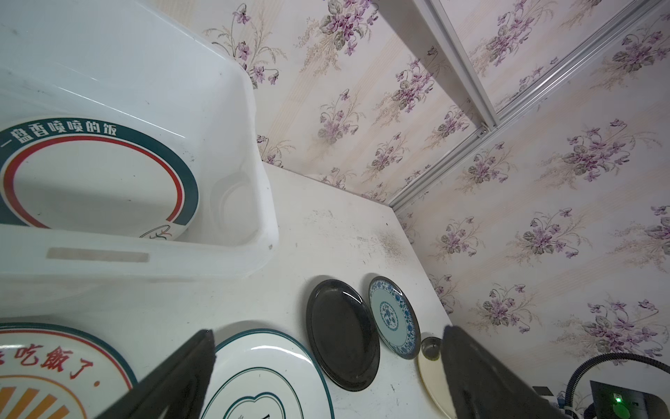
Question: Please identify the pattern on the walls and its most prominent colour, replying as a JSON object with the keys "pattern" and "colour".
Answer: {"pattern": "floral", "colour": "purple"}

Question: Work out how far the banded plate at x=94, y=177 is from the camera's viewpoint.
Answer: approx. 26.4 cm

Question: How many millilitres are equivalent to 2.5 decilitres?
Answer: 250 millilitres

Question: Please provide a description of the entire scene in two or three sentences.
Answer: A white surface stands in a corner between walls covered in floral paper, with several plates of differing designs resting upon it. A white plastic bin at the upper left contains a plate with a dark teal rim, a red ring and Chinese lettering. Dark gripper fingers intrude at the bottom edge, and a black cable and a device with a green light are visible at the lower right.

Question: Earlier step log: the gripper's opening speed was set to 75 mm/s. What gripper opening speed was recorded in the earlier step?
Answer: The recorded gripper opening speed was 75 mm/s.

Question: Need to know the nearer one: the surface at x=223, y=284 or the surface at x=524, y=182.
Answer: the surface at x=223, y=284

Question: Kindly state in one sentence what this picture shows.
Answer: The picture shows a gripper's view of assorted plates on a white surface beside a white plastic bin that holds another plate.

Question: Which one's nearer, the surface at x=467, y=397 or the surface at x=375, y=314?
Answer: the surface at x=467, y=397

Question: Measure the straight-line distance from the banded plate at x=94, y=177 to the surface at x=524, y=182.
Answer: approx. 90.2 cm

